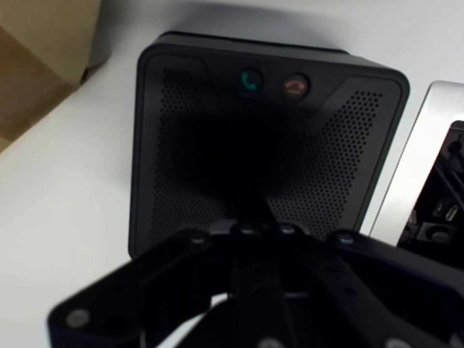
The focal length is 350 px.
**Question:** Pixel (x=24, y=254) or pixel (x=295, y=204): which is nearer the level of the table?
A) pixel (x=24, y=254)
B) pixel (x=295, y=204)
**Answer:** A

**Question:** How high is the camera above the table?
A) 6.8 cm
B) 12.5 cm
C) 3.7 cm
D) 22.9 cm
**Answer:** D

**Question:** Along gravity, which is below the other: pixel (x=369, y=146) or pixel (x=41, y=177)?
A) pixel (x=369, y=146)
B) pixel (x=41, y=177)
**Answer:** B

